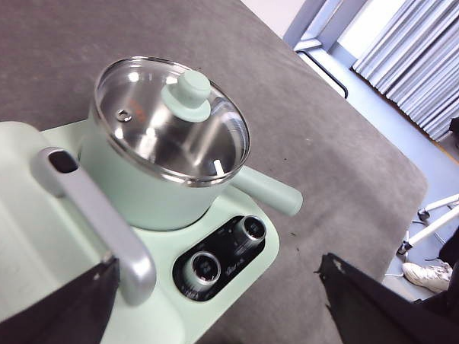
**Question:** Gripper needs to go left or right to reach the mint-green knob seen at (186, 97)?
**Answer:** left

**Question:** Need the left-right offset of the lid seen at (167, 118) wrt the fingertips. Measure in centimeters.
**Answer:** left 4.9 centimeters

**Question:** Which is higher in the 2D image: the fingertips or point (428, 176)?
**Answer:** point (428, 176)

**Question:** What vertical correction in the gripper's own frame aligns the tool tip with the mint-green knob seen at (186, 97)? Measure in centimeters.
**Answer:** up 3.5 centimeters

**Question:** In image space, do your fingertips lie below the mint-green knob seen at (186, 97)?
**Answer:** yes

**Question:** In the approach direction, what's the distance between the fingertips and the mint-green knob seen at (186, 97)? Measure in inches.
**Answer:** 8.1 inches

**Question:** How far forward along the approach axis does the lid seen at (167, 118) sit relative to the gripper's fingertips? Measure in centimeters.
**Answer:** 20.2 centimeters

